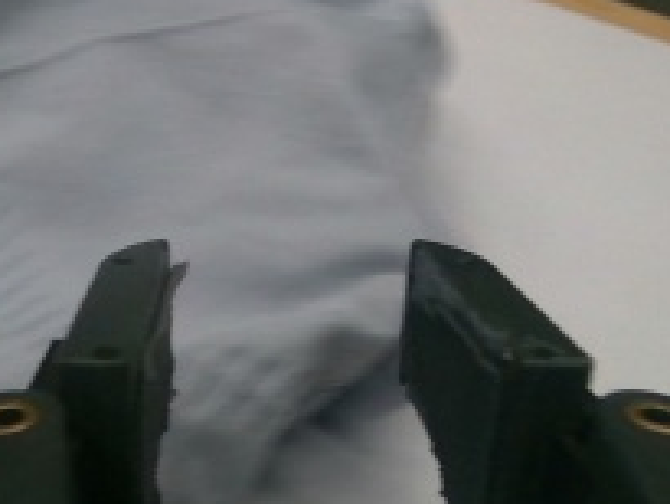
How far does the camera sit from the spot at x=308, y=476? Its depth is about 6.7 inches.
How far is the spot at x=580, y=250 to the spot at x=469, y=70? approx 4.7 inches
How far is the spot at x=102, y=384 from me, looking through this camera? I'd estimate 2.7 inches.
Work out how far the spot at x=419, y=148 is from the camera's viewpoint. The depth is 11.2 inches.
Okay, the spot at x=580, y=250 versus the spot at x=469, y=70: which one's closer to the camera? Going with the spot at x=580, y=250.
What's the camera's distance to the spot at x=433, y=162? It's about 11.0 inches away.
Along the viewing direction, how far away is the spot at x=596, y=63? Estimated at 14.6 inches.
